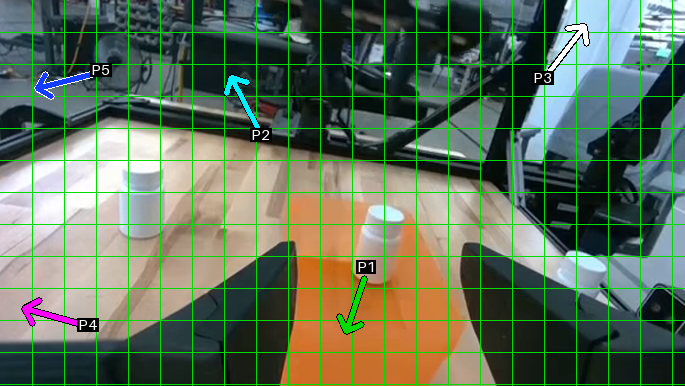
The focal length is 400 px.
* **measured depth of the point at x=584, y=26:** 306 cm
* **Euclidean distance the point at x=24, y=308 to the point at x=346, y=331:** 24 cm
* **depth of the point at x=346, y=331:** 24 cm
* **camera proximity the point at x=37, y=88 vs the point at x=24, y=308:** the point at x=24, y=308
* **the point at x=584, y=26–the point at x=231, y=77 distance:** 284 cm
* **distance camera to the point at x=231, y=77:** 328 cm
